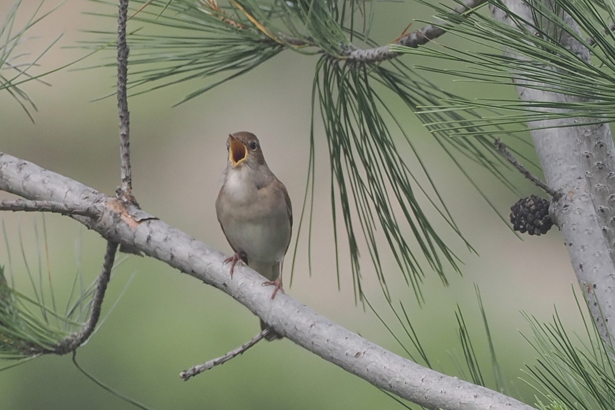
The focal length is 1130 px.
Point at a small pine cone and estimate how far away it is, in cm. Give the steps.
Location: (531, 216)
Endpoints: (510, 210), (552, 221)
Apparent size = sqrt((552 - 510)**2 + (221 - 210)**2) = 43 px
Real size ~ 2.6 cm
Depth = focal length * real size / apparent size = 1130 * 2.6 / 43 = 68.3 cm
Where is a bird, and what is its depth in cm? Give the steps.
Location: (254, 212)
Endpoints: (240, 132), (277, 337)
Apparent size = sqrt((277 - 240)**2 + (337 - 132)**2) = 208 px
Real size ~ 17.0 cm
Depth = focal length * real size / apparent size = 1130 * 17.0 / 208 = 92.4 cm
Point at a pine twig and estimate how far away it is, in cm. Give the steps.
Location: (95, 305)
Endpoints: (66, 353), (117, 244)
Apparent size = sqrt((117 - 66)**2 + (353 - 244)**2) = 120 px
Real size ~ 7.3 cm
Depth = focal length * real size / apparent size = 1130 * 7.3 / 120 = 68.7 cm
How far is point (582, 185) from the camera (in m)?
0.625
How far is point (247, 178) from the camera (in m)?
0.906
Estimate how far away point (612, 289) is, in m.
0.604
